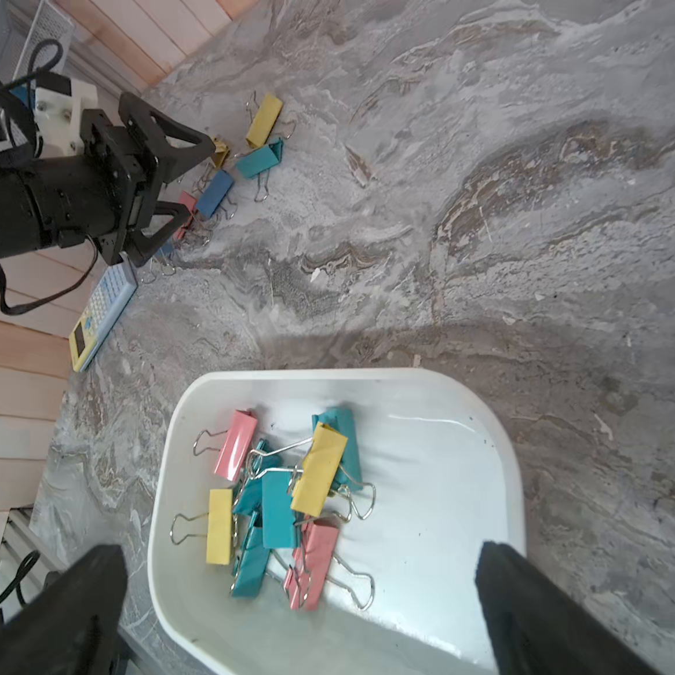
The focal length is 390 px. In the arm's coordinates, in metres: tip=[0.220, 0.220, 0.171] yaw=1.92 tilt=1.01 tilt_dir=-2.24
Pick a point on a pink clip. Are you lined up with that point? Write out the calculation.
Pink clip: at (320, 537)
Where the gripper would land if lowered straight down: (493, 526)
Offset right in the picture ≈ -0.104 m
Offset up in the picture ≈ -0.011 m
Picture right, in the arm's axes = (cos(yaw), sin(yaw)) = (cos(1.92), sin(1.92)) = (-0.342, 0.940)
Picture up, in the arm's axes = (-sin(yaw), cos(yaw)) = (-0.940, -0.342)
Move = offset right · picture right + offset up · picture up = -0.104 · (-0.342, 0.940) + (-0.011) · (-0.940, -0.342) = (0.046, -0.094) m
New position = tip + move = (0.220, 0.220) + (0.046, -0.094) = (0.266, 0.126) m
Distance to move = √(0.046² + (-0.094)²) = 0.105 m
Lined up (within 0.02 m)? 0.105 ≥ 0.02, so no
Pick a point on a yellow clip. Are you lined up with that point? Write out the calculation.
Yellow clip: at (324, 457)
Where the gripper would land if lowered straight down: (493, 526)
Offset right in the picture ≈ -0.087 m
Offset up in the picture ≈ 0.035 m
Picture right, in the arm's axes = (cos(yaw), sin(yaw)) = (cos(1.92), sin(1.92)) = (-0.342, 0.940)
Picture up, in the arm's axes = (-sin(yaw), cos(yaw)) = (-0.940, -0.342)
Move = offset right · picture right + offset up · picture up = -0.087 · (-0.342, 0.940) + 0.035 · (-0.940, -0.342) = (-0.003, -0.094) m
New position = tip + move = (0.220, 0.220) + (-0.003, -0.094) = (0.217, 0.126) m
Distance to move = √((-0.003)² + (-0.094)²) = 0.094 m
Lined up (within 0.02 m)? 0.094 ≥ 0.02, so no
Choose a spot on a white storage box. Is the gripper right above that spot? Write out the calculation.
White storage box: at (440, 464)
Where the gripper would land if lowered straight down: (493, 526)
Offset right in the picture ≈ -0.026 m
Offset up in the picture ≈ 0.031 m
Picture right, in the arm's axes = (cos(yaw), sin(yaw)) = (cos(1.92), sin(1.92)) = (-0.342, 0.940)
Picture up, in the arm's axes = (-sin(yaw), cos(yaw)) = (-0.940, -0.342)
Move = offset right · picture right + offset up · picture up = -0.026 · (-0.342, 0.940) + 0.031 · (-0.940, -0.342) = (-0.020, -0.035) m
New position = tip + move = (0.220, 0.220) + (-0.020, -0.035) = (0.200, 0.185) m
Distance to move = √((-0.020)² + (-0.035)²) = 0.040 m
Lined up (within 0.02 m)? 0.040 ≥ 0.02, so no
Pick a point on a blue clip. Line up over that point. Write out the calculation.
Blue clip: at (216, 192)
Where the gripper would land if lowered straight down: (493, 526)
Offset right in the picture ≈ -0.251 m
Offset up in the picture ≈ 0.320 m
Picture right, in the arm's axes = (cos(yaw), sin(yaw)) = (cos(1.92), sin(1.92)) = (-0.342, 0.940)
Picture up, in the arm's axes = (-sin(yaw), cos(yaw)) = (-0.940, -0.342)
Move = offset right · picture right + offset up · picture up = -0.251 · (-0.342, 0.940) + 0.320 · (-0.940, -0.342) = (-0.215, -0.345) m
New position = tip + move = (0.220, 0.220) + (-0.215, -0.345) = (0.005, -0.125) m
Distance to move = √((-0.215)² + (-0.345)²) = 0.407 m
Lined up before the move (within 0.02 m)? 0.407 ≥ 0.02, so no
